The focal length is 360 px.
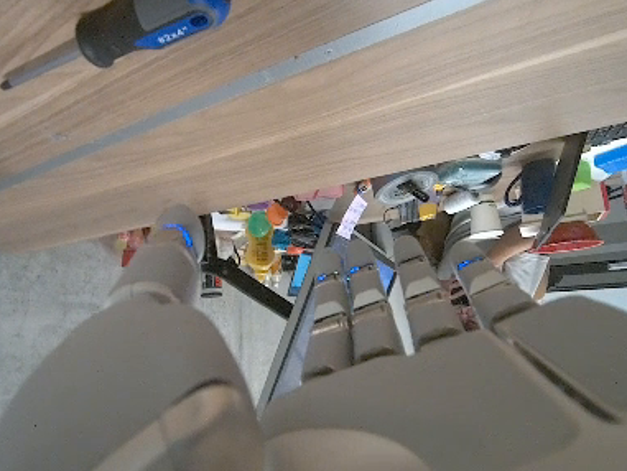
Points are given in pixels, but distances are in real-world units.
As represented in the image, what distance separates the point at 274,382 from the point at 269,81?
49.9cm

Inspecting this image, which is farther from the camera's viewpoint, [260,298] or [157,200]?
[260,298]

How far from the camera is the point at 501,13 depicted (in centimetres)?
27.4

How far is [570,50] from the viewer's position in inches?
12.44

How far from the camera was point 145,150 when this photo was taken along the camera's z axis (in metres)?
0.418

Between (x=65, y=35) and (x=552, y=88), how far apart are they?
0.410m

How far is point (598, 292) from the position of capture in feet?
5.382

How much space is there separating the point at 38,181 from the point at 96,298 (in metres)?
0.679

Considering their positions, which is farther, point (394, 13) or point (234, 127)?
point (234, 127)

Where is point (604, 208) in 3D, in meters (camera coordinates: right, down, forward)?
(0.703, -0.056, 0.944)

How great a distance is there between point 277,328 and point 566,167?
164.4 cm

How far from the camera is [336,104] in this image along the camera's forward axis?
360 millimetres

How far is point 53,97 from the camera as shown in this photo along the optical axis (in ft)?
1.034

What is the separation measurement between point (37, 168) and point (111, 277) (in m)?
0.749

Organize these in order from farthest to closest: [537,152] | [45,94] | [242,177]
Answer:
[537,152], [242,177], [45,94]

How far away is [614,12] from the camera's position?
0.283 m

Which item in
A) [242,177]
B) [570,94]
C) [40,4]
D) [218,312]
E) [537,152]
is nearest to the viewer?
[40,4]

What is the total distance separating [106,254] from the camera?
1095 mm

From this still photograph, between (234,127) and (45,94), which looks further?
(234,127)

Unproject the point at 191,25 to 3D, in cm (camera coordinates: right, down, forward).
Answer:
(-7.1, -11.0, 21.4)

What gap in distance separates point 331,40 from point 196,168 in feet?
0.837

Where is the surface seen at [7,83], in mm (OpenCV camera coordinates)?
(-241, -109, 279)

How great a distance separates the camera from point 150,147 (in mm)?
412
